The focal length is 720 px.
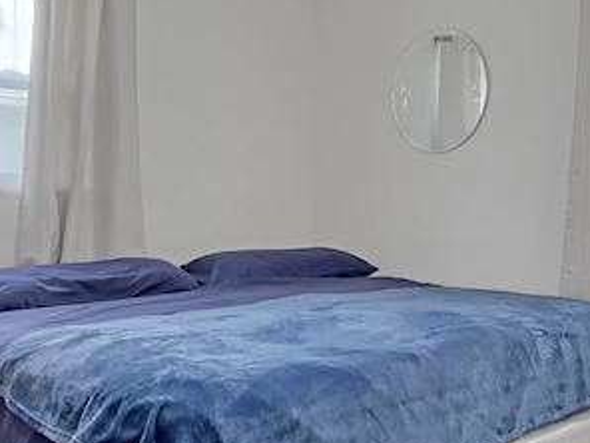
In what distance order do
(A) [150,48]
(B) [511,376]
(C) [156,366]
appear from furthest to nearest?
(A) [150,48], (B) [511,376], (C) [156,366]

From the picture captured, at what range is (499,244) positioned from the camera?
337cm

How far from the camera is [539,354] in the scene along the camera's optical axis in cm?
214

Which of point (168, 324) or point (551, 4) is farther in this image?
point (551, 4)

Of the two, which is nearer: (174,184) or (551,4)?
(551,4)

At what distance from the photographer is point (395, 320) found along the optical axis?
223cm

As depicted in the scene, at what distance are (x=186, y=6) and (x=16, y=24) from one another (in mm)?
900

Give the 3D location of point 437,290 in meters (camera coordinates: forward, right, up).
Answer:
(3.08, 0.62, -0.30)

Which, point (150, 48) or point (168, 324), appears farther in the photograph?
point (150, 48)

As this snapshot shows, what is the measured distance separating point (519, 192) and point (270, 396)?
2109 mm

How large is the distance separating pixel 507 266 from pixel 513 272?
1.7 inches

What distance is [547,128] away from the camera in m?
3.14

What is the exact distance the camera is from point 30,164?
3198 millimetres

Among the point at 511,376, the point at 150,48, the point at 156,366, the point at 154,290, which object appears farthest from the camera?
the point at 150,48

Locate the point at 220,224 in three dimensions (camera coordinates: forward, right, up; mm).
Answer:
(4006, -388, -13)

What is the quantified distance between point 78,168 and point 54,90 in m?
0.34

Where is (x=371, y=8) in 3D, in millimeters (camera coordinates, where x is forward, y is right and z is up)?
(4015, 437, 1205)

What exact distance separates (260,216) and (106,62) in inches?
47.9

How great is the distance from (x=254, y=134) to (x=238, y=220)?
19.6 inches

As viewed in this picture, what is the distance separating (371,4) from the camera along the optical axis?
4.01m

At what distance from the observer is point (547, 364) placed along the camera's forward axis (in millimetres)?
2151

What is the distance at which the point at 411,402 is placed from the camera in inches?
69.2

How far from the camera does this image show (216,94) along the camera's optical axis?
3992mm
